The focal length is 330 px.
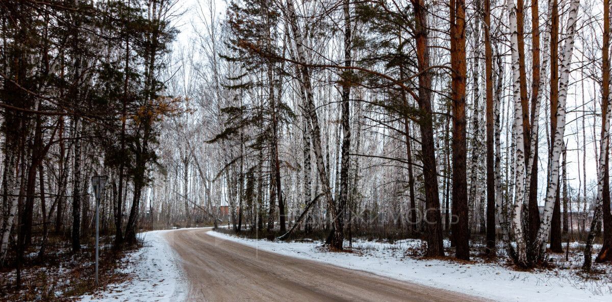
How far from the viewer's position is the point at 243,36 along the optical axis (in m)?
17.7

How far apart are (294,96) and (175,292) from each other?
1907 centimetres

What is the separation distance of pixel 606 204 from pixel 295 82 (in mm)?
14836

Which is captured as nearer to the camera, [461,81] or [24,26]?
[24,26]

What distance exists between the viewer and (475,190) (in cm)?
1498

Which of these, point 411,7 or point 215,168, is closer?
point 411,7

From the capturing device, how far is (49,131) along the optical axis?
17453 mm

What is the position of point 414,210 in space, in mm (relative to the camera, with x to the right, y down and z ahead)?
(6405, 3495, 19688)

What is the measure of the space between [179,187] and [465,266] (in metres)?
42.9

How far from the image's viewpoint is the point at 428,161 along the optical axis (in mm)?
10672

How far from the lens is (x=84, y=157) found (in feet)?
57.6

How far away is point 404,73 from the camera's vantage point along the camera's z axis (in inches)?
448

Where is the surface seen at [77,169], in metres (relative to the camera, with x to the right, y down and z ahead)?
(-8.42, 0.67, 12.35)

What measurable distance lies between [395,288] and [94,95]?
951cm

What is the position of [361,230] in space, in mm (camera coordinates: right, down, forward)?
(3684, 5265, 22078)

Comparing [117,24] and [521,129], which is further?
[521,129]

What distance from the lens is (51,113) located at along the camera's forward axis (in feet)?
13.3

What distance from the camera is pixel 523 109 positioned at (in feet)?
33.7

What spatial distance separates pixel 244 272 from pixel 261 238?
10168 millimetres

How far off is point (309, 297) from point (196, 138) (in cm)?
3304

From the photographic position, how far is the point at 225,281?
7449 mm

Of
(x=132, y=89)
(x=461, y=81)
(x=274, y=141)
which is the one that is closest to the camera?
(x=461, y=81)

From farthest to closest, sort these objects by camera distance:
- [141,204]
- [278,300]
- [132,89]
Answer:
[141,204] → [132,89] → [278,300]
